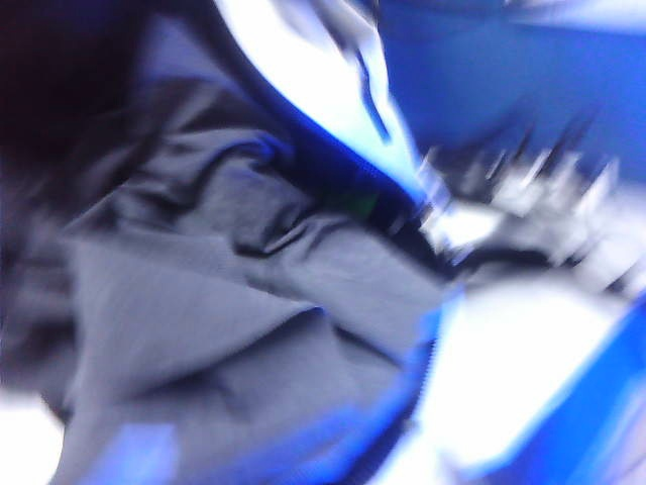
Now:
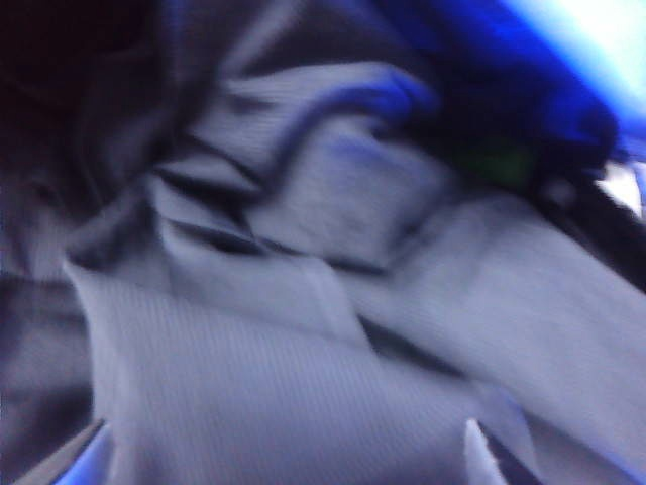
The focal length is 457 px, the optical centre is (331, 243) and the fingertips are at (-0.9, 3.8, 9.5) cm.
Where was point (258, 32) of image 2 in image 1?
[189, 109]
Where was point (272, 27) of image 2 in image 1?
[197, 107]
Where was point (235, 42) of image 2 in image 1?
[174, 114]
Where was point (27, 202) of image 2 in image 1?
[25, 208]
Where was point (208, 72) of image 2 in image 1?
[157, 130]
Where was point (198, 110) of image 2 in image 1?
[148, 153]
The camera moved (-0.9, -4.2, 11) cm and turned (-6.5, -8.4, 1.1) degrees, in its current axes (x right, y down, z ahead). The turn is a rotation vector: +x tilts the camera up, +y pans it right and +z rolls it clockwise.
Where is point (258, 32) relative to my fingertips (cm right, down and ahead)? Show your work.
Same point in image 1: (189, 109)
Lens distortion: too large to triangulate
Estimated depth ≈ 23.2 cm
Right of the camera = (x − centre x) × depth ÷ focal length = (258 − 331) × 23.2 ÷ 457 = -3.7 cm
Down from the camera = (y − centre y) × depth ÷ focal length = (32 − 243) × 23.2 ÷ 457 = -10.7 cm
From the fingertips = (right, down, depth) − fingertips = (-3.7, -10.7, 23.2) − (-0.9, 3.8, 9.5) = (-2.8, -14.5, 13.7) cm
Between the fingers? no
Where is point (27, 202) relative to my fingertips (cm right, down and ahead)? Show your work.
Same point in image 1: (25, 208)
Lens distortion: small
With the camera's turn undone = (25, 208) rotated by (6.5, 8.4, -1.1) degrees = (110, 165)
Shift in x = 110 − 27 = 83 px
Pixels from centre = 110 − 331 = -221 px
Depth = (focal length × move right − pixels from centre × move ahead) ÷ shift = (457 × (-0.9) − (-221) × 11) ÷ 83 = (-411.3 − (-2431)) ÷ 83 = 2019.7 ÷ 83 = 24.3 cm
Right of the camera ≈ -16.0 cm
Down from the camera ≈ -2.2 cm
From the fingertips = (right, down, depth) − fingertips = (-16.0, -2.2, 24.3) − (-0.9, 3.8, 9.5) = (-15.1, -6.0, 14.8) cm
Between the fingers? no
